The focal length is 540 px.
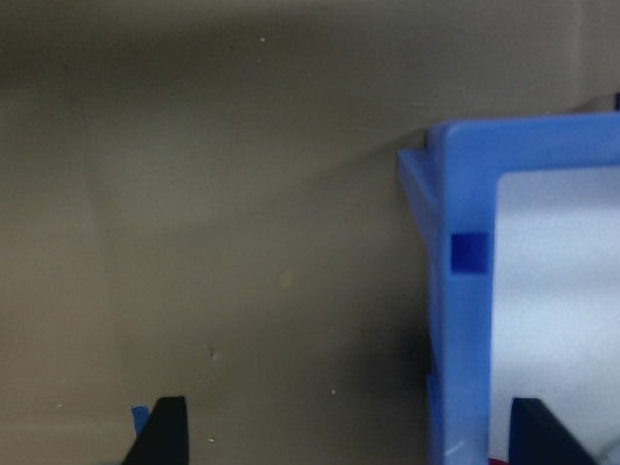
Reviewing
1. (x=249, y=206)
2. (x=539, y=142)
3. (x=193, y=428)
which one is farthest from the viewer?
(x=193, y=428)

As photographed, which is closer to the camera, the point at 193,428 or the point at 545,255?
the point at 545,255

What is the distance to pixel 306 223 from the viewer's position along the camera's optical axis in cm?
27.2

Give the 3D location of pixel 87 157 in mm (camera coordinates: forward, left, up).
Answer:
(272, 113, 38)

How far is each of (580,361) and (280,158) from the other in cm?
17.3

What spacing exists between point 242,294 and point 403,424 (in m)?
0.113

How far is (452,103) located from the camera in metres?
0.252

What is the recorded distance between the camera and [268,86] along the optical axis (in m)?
0.257

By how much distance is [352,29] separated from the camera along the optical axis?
0.248 m

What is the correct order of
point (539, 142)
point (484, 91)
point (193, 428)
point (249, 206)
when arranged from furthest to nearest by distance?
point (193, 428), point (249, 206), point (484, 91), point (539, 142)

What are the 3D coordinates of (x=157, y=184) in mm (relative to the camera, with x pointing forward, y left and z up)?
(272, 77, 24)

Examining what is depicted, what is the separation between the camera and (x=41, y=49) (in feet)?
0.854

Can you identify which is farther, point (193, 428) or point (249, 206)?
point (193, 428)

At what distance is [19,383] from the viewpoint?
307 mm

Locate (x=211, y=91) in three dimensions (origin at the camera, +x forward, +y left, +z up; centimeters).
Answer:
(26.0, 4.7, 6.7)

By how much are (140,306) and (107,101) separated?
0.108m

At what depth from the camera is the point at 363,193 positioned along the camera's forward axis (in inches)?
10.48

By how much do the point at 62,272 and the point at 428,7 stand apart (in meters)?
0.226

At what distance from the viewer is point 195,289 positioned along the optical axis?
0.936ft

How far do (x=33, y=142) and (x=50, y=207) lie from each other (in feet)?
0.113

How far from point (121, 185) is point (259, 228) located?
0.074 meters

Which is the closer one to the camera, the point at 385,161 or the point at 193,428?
the point at 385,161

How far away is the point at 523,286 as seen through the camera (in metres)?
0.256
